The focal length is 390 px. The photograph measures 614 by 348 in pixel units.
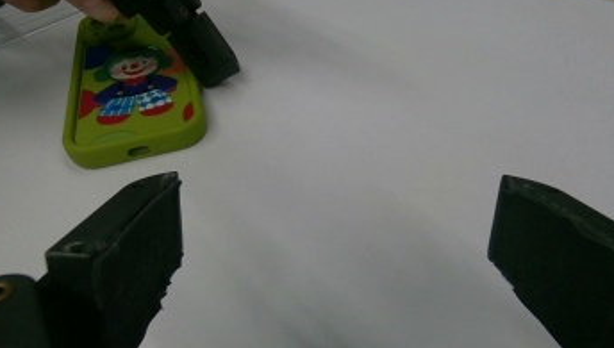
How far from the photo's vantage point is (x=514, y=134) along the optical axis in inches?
8.62

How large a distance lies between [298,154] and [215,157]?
0.151 feet

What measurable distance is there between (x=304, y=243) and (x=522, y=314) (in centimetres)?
9.3

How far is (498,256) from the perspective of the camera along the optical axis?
0.319 feet

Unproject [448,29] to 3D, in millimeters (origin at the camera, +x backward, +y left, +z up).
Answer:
(-285, -105, 107)

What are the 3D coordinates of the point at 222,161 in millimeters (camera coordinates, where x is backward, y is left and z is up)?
(-209, 46, 7)

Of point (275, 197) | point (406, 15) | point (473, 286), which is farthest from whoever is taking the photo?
point (406, 15)

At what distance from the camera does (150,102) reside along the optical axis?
22.3 cm

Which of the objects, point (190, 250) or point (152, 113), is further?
point (152, 113)

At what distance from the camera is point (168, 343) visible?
15.2 centimetres

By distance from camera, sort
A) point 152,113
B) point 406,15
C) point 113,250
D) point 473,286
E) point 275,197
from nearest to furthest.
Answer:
point 113,250 → point 473,286 → point 275,197 → point 152,113 → point 406,15

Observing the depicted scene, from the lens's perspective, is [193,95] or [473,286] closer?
[473,286]

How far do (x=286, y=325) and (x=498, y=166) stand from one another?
135 mm

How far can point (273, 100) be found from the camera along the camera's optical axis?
0.785 ft

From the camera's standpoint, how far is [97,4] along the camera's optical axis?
0.200 meters

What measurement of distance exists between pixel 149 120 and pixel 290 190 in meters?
0.090

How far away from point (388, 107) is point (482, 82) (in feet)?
0.220

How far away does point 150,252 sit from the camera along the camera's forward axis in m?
0.078

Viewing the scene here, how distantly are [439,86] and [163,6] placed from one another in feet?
0.561

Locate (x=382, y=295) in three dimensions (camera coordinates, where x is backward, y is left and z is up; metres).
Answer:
(-0.163, -0.032, -0.050)

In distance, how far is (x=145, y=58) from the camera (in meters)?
0.252

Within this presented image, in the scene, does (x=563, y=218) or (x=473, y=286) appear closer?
(x=563, y=218)

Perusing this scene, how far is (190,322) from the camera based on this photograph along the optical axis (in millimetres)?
157
